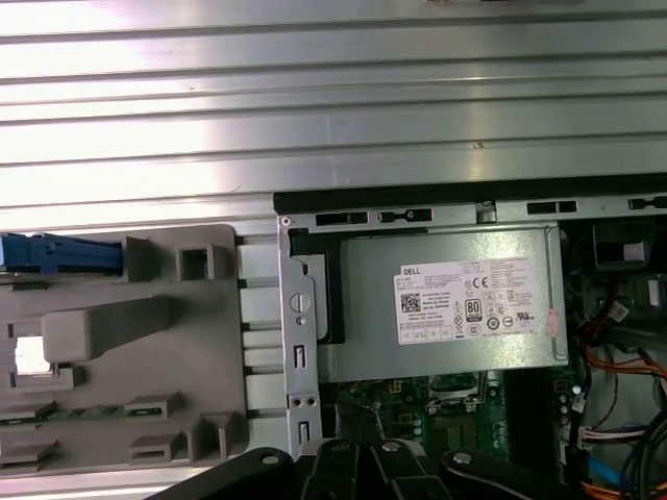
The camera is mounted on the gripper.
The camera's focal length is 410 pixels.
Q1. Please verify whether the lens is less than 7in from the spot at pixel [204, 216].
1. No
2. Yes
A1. 1.

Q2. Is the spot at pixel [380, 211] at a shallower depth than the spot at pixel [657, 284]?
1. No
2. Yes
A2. 2.

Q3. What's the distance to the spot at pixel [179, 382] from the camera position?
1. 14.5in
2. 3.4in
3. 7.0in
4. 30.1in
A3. 1.

